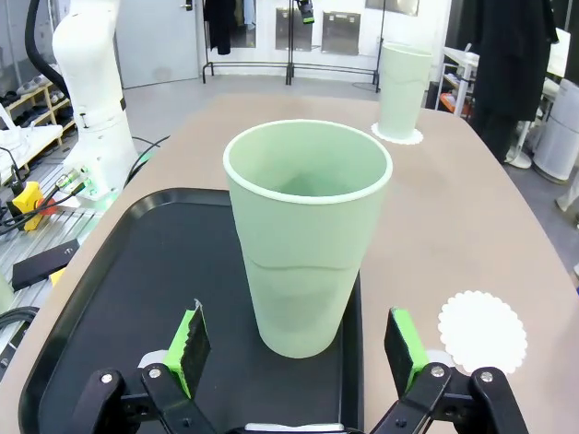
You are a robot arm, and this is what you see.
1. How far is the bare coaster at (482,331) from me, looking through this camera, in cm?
25.7cm
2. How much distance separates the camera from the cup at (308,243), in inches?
5.9in
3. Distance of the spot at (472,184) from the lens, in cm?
45.3cm
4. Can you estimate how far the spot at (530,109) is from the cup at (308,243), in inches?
79.4in
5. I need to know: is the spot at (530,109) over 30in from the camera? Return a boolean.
True
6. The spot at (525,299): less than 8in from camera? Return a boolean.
False
